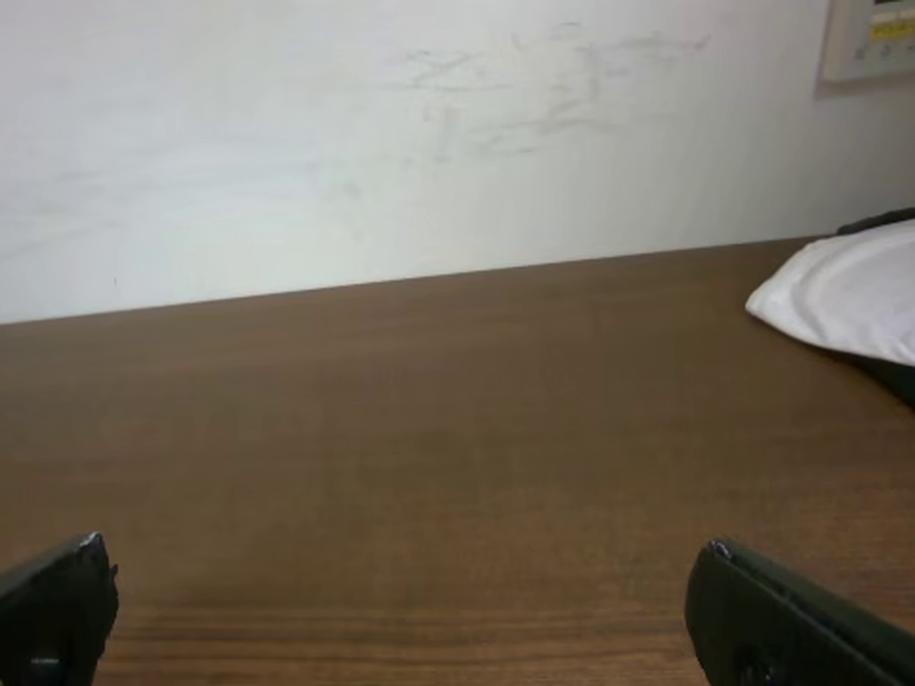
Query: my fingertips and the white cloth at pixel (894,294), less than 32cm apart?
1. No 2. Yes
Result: 1
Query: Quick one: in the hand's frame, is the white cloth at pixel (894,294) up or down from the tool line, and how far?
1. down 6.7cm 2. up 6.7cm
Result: 1
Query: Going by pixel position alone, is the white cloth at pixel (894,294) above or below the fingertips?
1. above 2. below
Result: 1
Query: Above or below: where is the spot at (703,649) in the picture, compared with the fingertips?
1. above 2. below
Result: 2
